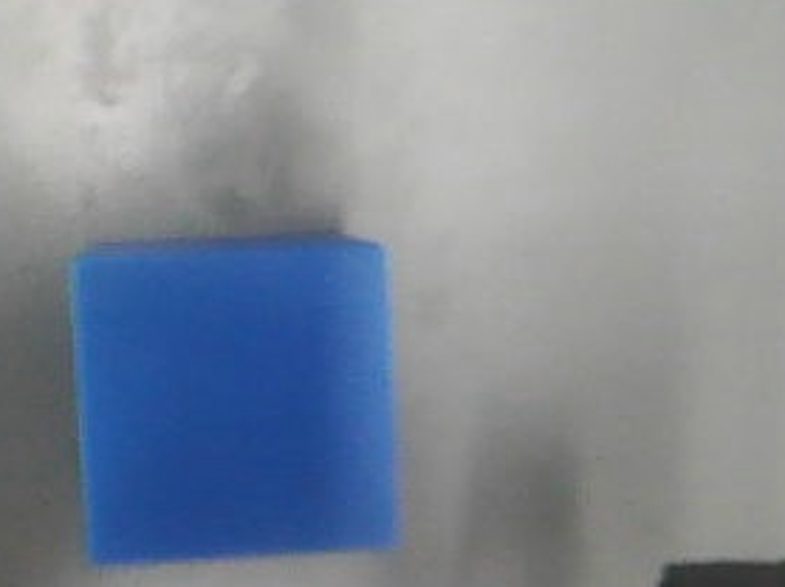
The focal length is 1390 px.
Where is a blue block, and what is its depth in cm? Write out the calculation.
Pixel: (238, 354)
Edge pixels: (226, 241), (244, 553)
Size in the image = √((244 - 226)² + (553 - 241)²) = 313 px
Real size ≈ 3.5 cm
Distance = focal length × real size / size in the image = 1390 × 3.5 / 313 = 15.5 cm
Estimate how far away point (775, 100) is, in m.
0.198
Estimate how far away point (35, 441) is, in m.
0.191
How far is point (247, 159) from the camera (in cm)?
19.1
